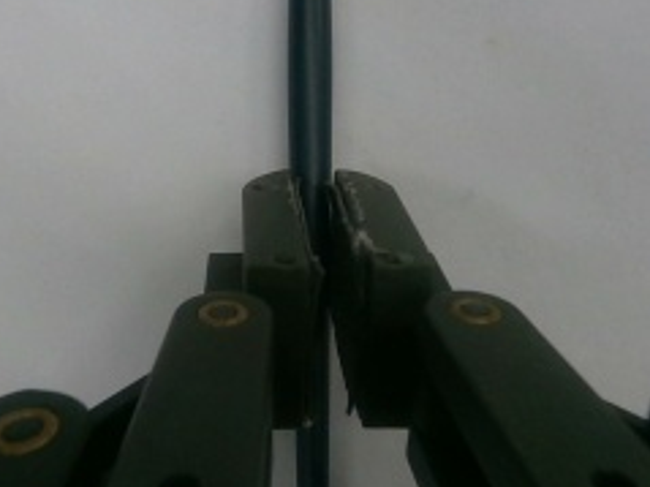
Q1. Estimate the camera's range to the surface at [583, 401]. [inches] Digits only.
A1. 2.4

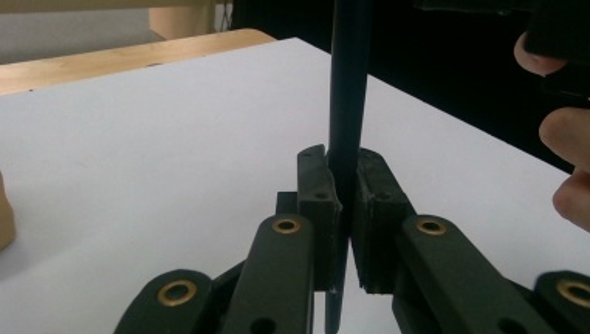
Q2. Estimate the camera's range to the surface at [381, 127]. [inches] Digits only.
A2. 16.1

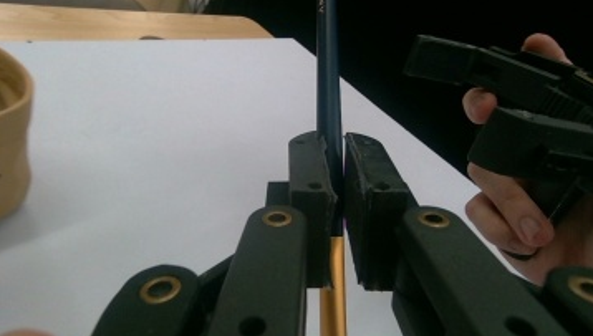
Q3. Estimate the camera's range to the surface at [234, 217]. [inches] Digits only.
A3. 10.8

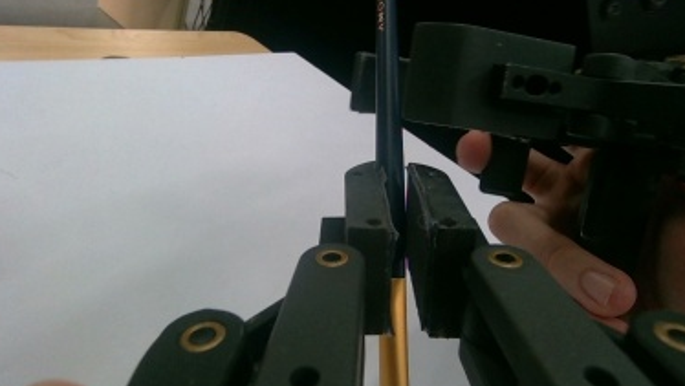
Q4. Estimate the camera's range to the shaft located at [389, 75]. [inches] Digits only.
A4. 4.8

